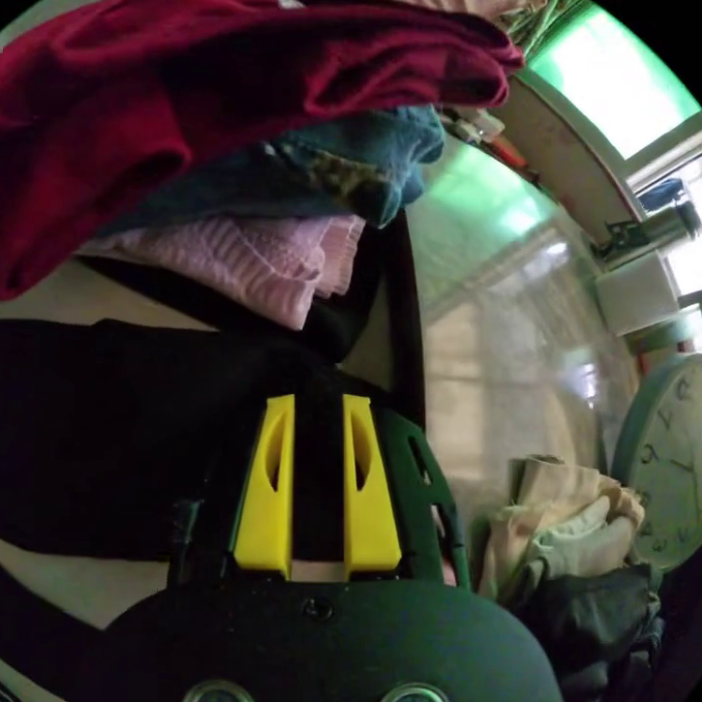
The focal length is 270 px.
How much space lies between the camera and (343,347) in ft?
0.952

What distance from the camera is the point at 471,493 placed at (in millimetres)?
234

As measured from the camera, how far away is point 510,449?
287mm

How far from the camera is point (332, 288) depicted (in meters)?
0.287

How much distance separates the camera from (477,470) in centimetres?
25.5

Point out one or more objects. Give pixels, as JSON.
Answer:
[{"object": "pink knit", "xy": [255, 263]}, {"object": "black pants", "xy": [61, 423]}, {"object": "dark red garment", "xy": [167, 95]}, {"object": "round clock", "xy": [686, 452]}]

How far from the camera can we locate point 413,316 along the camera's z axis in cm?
30.2

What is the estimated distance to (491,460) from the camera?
26.8cm

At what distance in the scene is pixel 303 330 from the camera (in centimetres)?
27.3
